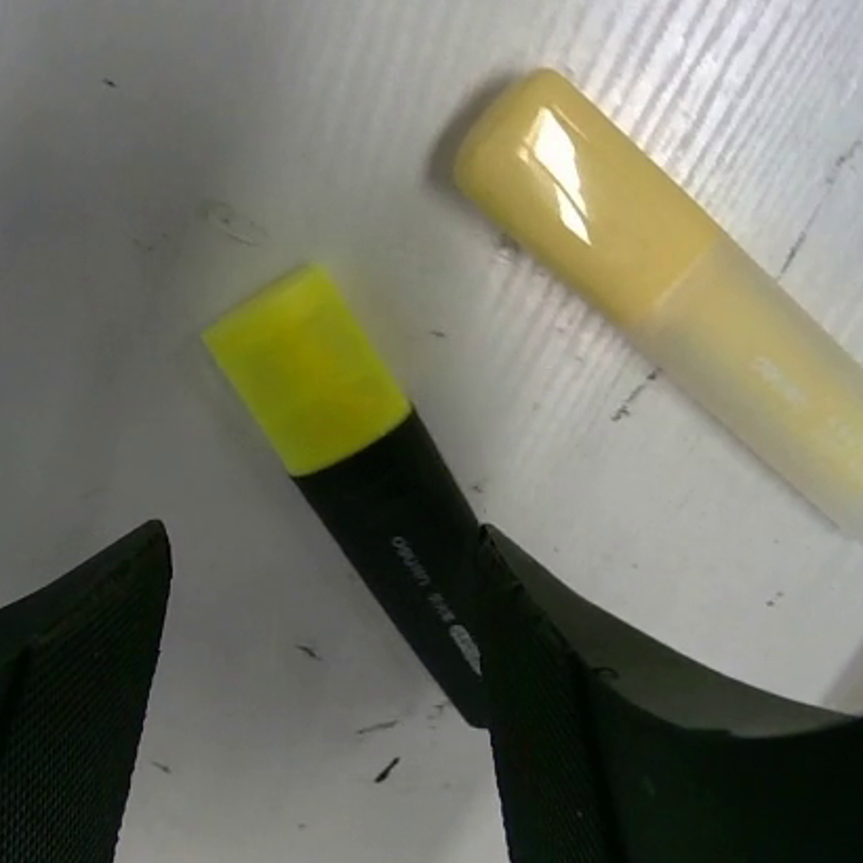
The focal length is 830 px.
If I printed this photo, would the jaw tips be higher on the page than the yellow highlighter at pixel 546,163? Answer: No.
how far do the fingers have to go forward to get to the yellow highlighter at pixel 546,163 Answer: 0.038 metres from the fingertips.
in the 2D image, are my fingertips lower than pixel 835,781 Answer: No.
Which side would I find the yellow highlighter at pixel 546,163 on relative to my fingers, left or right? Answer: From what I can see, right.
